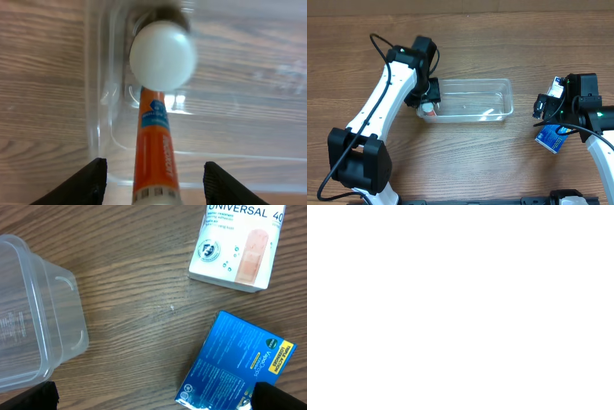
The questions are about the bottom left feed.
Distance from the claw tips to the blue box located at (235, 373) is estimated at 14.6 centimetres.
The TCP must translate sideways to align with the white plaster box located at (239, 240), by 8.3 centimetres to the right.
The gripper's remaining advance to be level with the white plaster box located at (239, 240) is 13.8 centimetres.
